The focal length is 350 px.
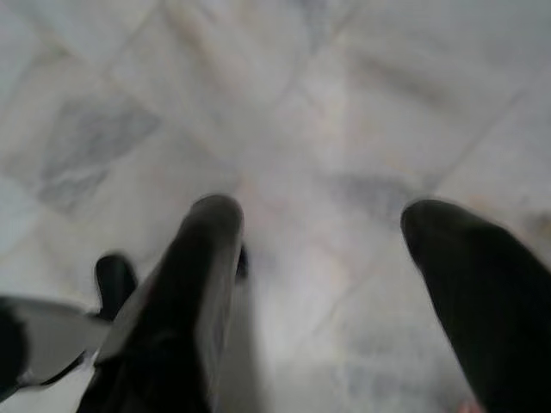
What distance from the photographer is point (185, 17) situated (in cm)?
63.8

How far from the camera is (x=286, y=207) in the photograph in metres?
0.622

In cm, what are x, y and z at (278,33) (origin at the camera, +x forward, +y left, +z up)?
(63.5, -0.4, 31.5)

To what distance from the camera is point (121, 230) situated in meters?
0.622

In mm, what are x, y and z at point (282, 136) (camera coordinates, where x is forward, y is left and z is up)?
(627, -12, 123)

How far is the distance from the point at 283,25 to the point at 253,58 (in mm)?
84

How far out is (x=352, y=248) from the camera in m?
0.620

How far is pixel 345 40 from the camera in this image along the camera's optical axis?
63.5cm

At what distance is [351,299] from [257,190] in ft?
0.839

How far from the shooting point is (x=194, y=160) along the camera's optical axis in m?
0.626

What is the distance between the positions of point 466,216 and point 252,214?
55.0 centimetres

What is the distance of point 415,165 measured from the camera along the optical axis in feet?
2.053

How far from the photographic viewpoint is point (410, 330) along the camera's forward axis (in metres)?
0.612

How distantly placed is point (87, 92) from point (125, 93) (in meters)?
0.070

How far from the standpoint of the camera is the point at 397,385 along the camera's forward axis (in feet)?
1.998

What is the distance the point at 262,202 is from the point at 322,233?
0.121 meters

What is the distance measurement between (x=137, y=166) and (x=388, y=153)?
1.489 feet

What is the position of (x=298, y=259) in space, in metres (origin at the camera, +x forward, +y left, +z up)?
(0.620, -0.039, -0.098)
